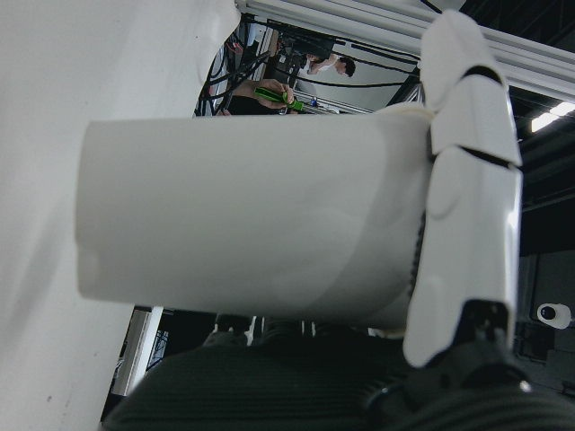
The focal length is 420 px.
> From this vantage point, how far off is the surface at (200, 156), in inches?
4.5
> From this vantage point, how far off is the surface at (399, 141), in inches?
4.3
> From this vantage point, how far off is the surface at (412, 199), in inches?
4.2
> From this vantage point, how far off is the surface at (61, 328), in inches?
11.3
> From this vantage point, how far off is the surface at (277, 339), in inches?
4.3
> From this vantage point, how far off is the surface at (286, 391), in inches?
3.2
